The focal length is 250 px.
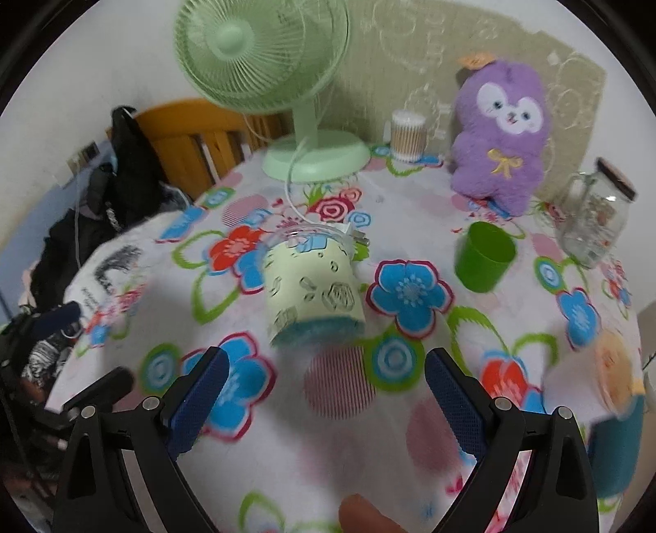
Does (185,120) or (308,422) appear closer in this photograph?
(308,422)

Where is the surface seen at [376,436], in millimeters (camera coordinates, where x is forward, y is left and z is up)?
(146, -34, -107)

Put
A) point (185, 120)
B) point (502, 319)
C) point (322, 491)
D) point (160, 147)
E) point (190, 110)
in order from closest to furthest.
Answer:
point (322, 491)
point (502, 319)
point (190, 110)
point (185, 120)
point (160, 147)

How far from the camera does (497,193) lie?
0.850 ft

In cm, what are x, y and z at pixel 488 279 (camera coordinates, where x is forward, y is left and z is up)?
(18.9, -14.3, 0.0)

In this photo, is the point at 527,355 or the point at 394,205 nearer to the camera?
the point at 527,355

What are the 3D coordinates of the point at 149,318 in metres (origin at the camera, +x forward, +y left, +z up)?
(0.217, 0.188, -0.041)

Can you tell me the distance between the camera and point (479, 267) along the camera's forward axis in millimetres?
188

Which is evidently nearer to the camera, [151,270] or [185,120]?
[151,270]

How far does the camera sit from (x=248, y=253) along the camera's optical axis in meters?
0.258

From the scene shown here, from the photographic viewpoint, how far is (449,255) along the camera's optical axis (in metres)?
0.235

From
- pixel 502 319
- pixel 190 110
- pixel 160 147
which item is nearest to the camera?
pixel 502 319

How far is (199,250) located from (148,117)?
66.6 centimetres

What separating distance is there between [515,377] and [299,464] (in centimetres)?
18.1

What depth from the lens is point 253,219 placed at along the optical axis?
11.47 inches

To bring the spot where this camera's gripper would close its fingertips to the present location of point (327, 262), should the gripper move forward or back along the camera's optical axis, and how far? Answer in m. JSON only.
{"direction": "forward", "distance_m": 0.029}

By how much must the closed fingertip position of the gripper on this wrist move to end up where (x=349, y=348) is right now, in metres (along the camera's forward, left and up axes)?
(0.059, -0.016, -0.016)

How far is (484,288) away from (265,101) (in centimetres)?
30.3

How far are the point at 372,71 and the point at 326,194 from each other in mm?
236

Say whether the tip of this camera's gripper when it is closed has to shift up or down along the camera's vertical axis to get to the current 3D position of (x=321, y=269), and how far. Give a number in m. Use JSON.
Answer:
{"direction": "up", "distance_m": 0.043}

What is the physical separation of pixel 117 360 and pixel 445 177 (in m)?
0.485

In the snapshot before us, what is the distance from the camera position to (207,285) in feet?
0.777

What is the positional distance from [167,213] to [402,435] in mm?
670

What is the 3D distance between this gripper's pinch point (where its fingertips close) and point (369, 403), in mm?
67

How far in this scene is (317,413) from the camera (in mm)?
160

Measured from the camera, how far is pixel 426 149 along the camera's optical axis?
14.43 inches

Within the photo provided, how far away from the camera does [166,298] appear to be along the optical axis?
0.231m
